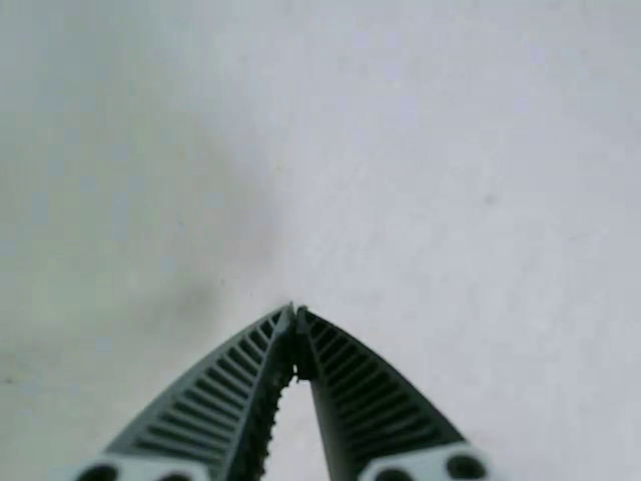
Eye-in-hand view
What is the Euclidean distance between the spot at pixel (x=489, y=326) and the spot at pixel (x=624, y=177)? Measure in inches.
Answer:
3.3
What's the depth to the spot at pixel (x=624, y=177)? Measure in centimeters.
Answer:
17.8
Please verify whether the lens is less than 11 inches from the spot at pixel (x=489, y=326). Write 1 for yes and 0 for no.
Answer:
1
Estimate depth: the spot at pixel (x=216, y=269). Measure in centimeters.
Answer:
14.0
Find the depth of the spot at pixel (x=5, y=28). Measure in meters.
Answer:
0.131
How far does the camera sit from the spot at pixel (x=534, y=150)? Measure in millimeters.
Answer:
169
